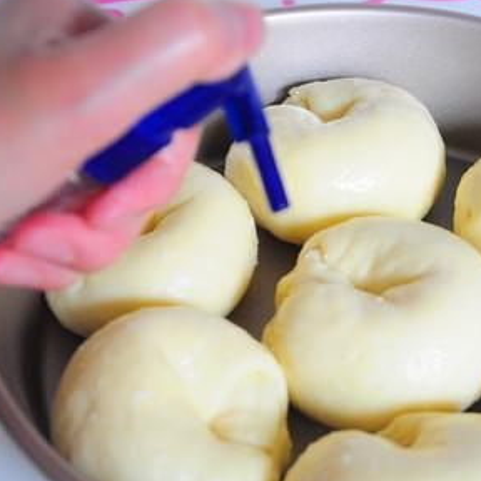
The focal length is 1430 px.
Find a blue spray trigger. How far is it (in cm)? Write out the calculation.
Location: (187, 117)
Edges: (82, 166), (268, 124)
Apparent size = sqrt((268 - 82)^2 + (166 - 124)^2) = 191 px
Physical size: about 4.5 cm
Distance = focal length * physical size / apparent size = 1430 * 4.5 / 191 = 33.7 cm
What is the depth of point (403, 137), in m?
0.45
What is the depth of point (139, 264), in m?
0.41
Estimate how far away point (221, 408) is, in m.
0.38
